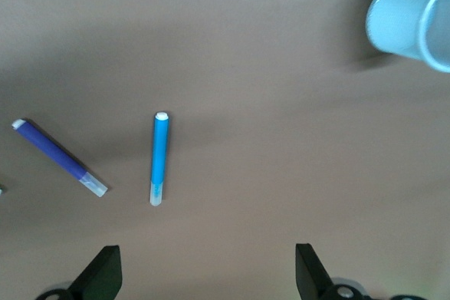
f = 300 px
Does moving the blue cup at (421, 22) a short way to the right in the image take it farther from the blue marker at (159, 157)?
=> Yes.
With the camera held level facing north, which way from centre lies the blue cup at (421, 22), west or east?
=> East.
First claim: the blue marker at (159, 157) is not nearer the camera than the blue cup at (421, 22). Second claim: the blue cup at (421, 22) is not nearer the camera than the blue marker at (159, 157). Which is accurate, the second claim or the first claim?
=> The first claim.
